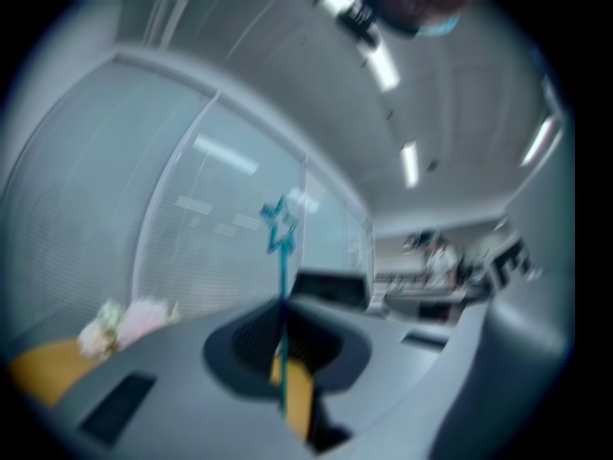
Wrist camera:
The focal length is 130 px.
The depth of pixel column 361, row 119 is 1.9 m.
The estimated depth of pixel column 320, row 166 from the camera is 1.8 m.
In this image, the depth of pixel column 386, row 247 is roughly 4.5 m.
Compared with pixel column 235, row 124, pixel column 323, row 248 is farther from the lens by 0.6 m.
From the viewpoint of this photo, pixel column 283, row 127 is 1.4 m away.
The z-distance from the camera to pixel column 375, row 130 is 2.0 m.
